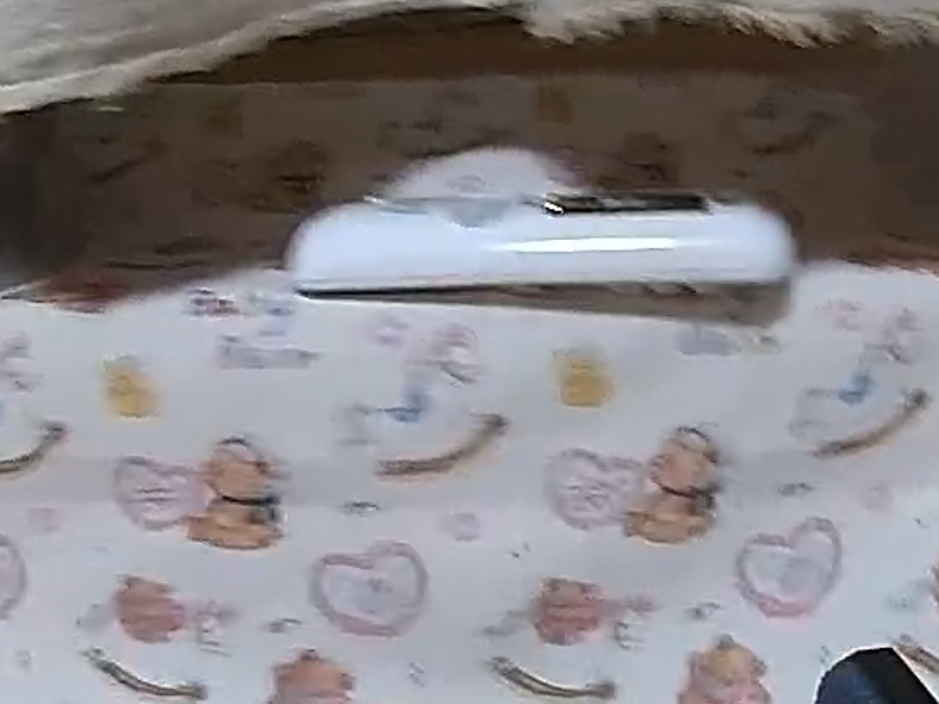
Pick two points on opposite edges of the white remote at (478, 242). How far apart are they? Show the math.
True size ≈ 14.1 cm
Edges: (289, 245), (791, 238)
Size in pixels = √((791 - 289)² + (245 - 238)²) = 502 px
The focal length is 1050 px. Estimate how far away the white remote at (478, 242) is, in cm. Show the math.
Distance from the camera = focal length × true size / size in pixels = 1050 × 14.1 / 502 = 29.5 cm
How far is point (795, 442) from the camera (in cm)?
29.5
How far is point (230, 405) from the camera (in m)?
0.305
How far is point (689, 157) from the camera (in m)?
0.385
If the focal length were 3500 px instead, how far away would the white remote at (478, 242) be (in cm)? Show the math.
Distance from the camera = focal length × true size / size in pixels = 3500 × 14.1 / 502 = 98.3 cm
